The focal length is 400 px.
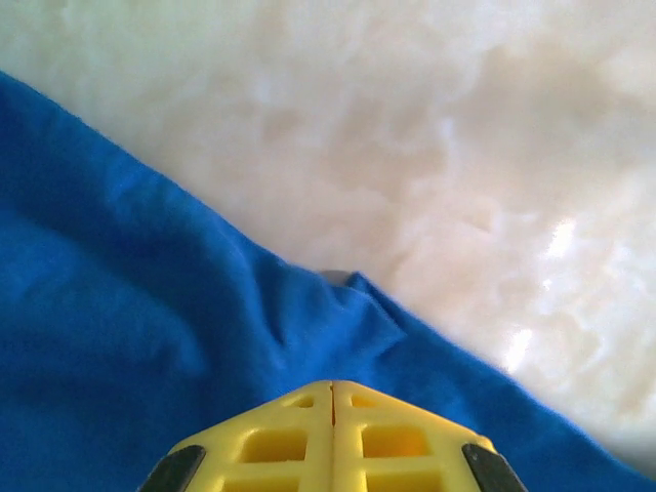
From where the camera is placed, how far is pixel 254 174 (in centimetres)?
13.8

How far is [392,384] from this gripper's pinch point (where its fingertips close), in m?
0.04

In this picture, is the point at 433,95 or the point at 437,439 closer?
the point at 437,439

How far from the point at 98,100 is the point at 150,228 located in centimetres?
5.2

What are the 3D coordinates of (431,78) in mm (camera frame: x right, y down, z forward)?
(33, -55, 129)

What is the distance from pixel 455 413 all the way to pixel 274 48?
135 millimetres

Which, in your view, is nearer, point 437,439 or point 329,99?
point 437,439

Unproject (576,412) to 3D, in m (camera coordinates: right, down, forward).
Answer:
(0.080, 0.052, 0.129)

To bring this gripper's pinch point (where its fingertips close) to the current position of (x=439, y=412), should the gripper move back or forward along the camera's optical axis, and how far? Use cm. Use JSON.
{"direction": "forward", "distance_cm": 3.6}

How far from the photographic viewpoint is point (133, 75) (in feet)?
0.46

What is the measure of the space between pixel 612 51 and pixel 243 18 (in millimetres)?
118

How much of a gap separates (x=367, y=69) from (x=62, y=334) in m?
0.14

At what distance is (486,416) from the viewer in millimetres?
129

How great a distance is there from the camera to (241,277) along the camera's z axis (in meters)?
0.13

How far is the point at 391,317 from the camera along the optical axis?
0.433ft

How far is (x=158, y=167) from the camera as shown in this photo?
0.14 metres

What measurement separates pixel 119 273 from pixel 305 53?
98 millimetres

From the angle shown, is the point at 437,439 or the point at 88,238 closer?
the point at 437,439

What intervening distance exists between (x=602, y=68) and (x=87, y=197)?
17.1 centimetres

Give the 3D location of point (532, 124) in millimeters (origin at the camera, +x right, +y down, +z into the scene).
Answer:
(65, -40, 126)

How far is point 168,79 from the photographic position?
140 mm

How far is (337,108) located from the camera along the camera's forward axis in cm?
13.3

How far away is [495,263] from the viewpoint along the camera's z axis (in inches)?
5.11

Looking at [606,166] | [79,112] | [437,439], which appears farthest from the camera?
[79,112]

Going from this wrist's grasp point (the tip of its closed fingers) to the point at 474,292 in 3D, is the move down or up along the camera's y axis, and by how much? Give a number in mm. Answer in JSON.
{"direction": "up", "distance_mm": 22}

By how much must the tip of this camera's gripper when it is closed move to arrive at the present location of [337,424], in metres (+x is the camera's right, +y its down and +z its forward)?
(0.001, -0.005, -0.023)

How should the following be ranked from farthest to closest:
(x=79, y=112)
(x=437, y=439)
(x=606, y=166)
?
1. (x=79, y=112)
2. (x=606, y=166)
3. (x=437, y=439)
